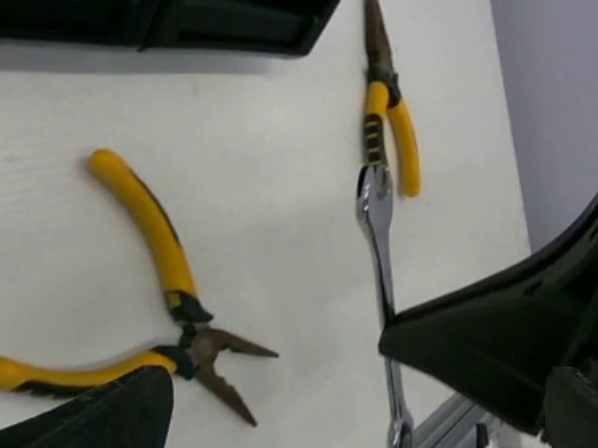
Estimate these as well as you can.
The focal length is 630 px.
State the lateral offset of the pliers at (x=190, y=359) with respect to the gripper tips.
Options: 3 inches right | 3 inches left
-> 3 inches left
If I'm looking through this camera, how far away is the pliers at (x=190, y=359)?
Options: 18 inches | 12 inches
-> 12 inches
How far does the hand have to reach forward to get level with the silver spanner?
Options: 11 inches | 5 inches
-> 5 inches
